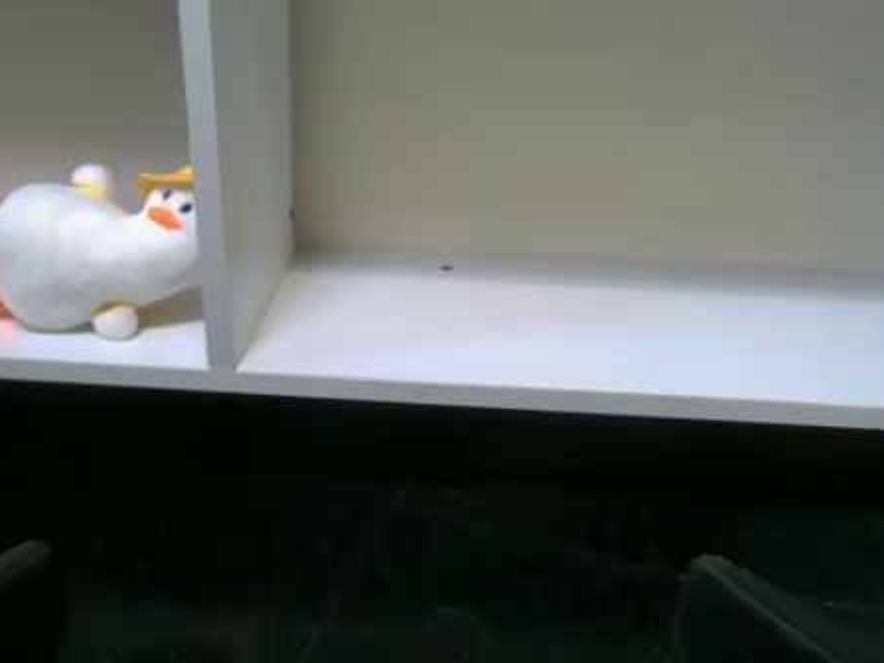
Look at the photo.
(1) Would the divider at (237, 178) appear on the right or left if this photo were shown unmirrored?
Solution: left
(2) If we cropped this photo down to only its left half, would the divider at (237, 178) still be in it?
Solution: yes
